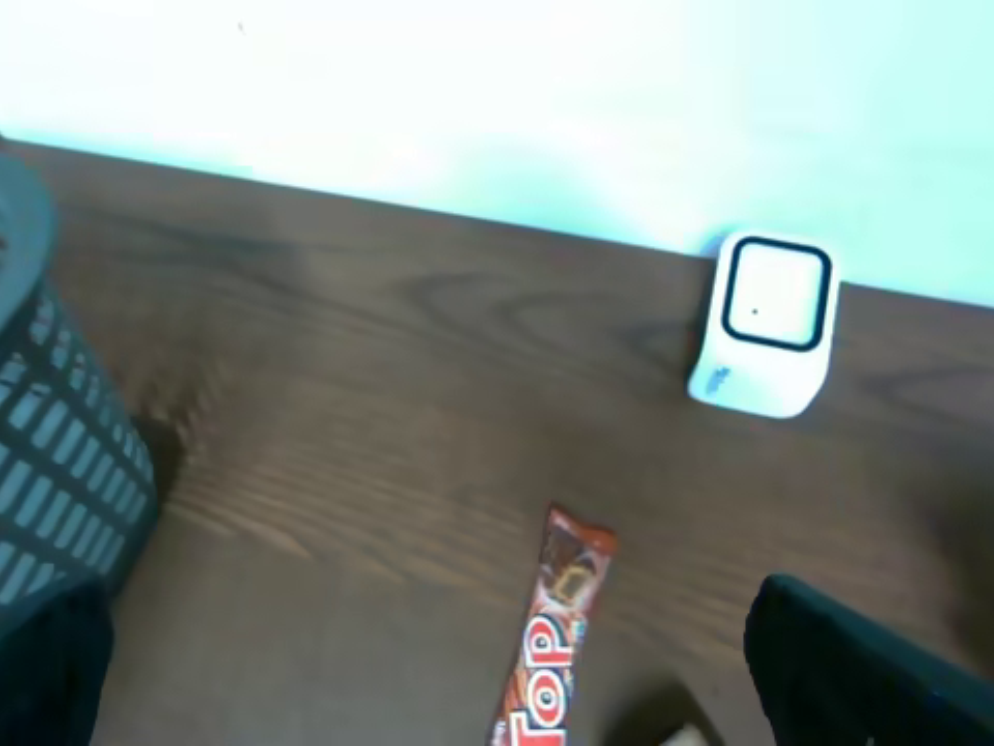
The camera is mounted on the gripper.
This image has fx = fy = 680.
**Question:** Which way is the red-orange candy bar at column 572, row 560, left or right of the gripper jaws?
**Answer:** Right.

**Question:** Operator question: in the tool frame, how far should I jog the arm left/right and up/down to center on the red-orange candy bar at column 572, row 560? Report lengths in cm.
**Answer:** Right 10.4 centimetres, then down 25.0 centimetres.

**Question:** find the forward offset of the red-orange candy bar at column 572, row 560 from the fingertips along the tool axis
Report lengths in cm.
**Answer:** Roughly 29.3 centimetres.

